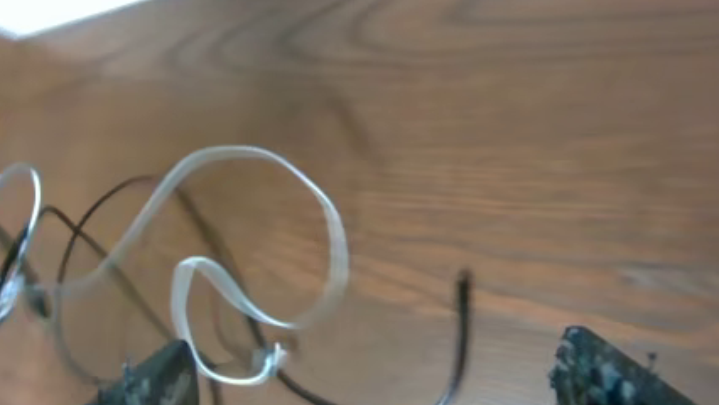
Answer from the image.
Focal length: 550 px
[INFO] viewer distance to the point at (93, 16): 33.5 inches
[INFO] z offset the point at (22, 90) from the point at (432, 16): 18.6 inches
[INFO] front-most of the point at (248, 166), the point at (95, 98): the point at (248, 166)
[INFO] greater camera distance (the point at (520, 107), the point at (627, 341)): the point at (520, 107)
